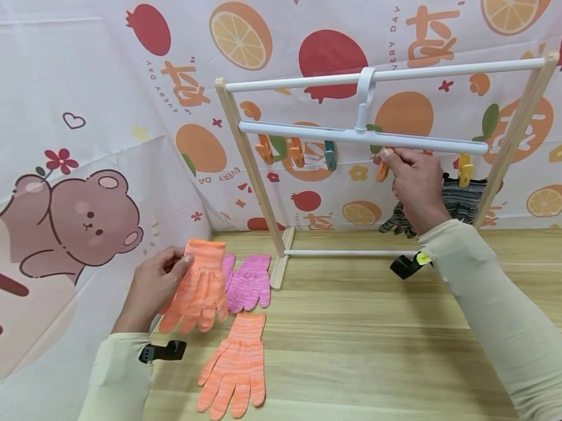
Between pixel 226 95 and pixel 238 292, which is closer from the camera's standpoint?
pixel 226 95

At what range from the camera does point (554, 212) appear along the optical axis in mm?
594

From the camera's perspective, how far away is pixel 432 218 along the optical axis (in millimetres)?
317

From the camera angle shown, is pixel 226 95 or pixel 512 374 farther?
pixel 226 95

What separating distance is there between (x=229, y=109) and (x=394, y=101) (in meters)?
0.28

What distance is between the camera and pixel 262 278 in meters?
0.65

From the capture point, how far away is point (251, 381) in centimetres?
46.9

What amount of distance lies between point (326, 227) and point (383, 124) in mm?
356

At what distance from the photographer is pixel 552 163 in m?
0.52

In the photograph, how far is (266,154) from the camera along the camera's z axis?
45.8cm

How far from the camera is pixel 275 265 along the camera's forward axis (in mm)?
676

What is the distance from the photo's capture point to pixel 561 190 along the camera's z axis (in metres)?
0.56

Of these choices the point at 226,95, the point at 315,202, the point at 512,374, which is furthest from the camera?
the point at 315,202

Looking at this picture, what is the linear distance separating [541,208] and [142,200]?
0.90m

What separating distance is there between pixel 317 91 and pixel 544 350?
50.5cm

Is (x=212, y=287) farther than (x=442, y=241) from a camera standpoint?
Yes

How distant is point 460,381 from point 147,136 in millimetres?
719

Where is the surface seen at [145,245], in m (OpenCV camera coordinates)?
(-0.283, 0.082, 0.626)

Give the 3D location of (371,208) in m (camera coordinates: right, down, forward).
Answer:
(0.228, -0.006, 0.670)

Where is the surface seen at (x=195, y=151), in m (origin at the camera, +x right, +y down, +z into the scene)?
(-0.474, -0.372, 1.636)

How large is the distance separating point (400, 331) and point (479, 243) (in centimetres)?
28.7

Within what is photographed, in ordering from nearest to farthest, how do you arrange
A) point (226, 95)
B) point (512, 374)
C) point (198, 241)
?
point (512, 374) → point (226, 95) → point (198, 241)

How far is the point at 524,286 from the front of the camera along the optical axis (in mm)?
527
